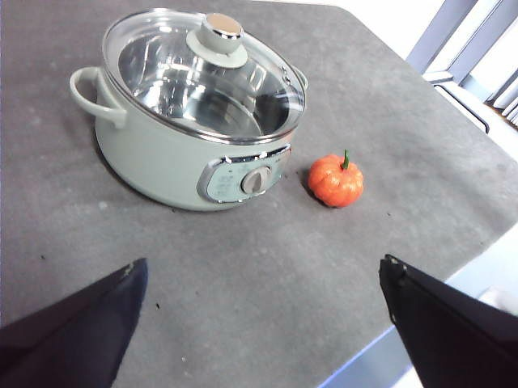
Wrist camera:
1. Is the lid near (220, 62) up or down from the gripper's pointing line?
In gripper coordinates, pointing straight at the lid near (220, 62) requires the gripper to move up.
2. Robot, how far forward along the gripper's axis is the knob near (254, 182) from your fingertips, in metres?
Close to 0.28 m.
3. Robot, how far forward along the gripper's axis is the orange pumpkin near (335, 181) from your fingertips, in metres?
Close to 0.39 m.
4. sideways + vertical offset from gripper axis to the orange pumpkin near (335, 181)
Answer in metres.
It's 0.10 m right and 0.10 m down in the gripper's frame.
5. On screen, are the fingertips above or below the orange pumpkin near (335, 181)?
In the photo, the fingertips are below the orange pumpkin near (335, 181).
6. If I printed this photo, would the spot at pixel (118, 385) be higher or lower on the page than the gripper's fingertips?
The spot at pixel (118, 385) is lower in the photo.
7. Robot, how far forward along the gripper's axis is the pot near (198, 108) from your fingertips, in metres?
Close to 0.43 m.
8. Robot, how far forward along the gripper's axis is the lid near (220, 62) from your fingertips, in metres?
Close to 0.30 m.
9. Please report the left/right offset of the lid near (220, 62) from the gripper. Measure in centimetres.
It comes to 5 cm left.
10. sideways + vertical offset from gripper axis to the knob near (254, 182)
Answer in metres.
The in-plane displacement from the gripper axis to the knob near (254, 182) amounts to 0.01 m left and 0.06 m down.
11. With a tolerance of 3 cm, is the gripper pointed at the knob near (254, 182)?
No
